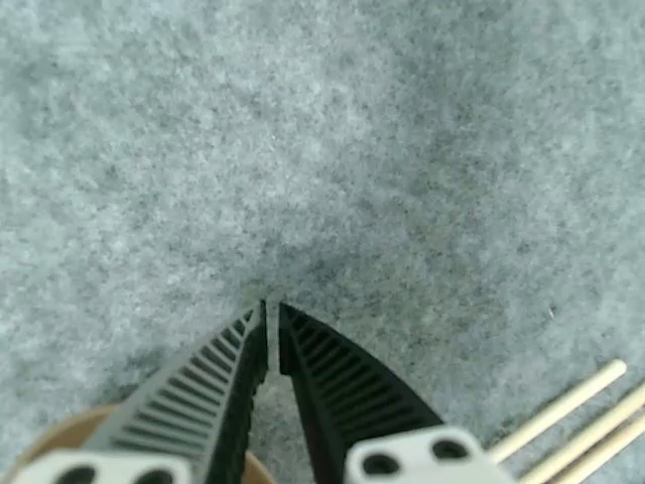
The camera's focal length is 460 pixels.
1. How much more distant than pixel (427, 199) is pixel (622, 341) in cm? Return JSON.
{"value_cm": 3.0}
2. How much more distant than pixel (51, 211) is pixel (276, 461) in cm? Return JSON.
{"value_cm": 3.5}
3. What's the range from the camera to pixel (39, 218) in cm? Return JSON.
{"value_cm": 12.0}
4. Distance between pixel (427, 199) and pixel (276, 461) please
(Unit: cm) Return JSON.
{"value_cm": 10.0}
5. How far back from the lens is pixel (207, 325) in cm? Return JSON.
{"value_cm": 13.5}
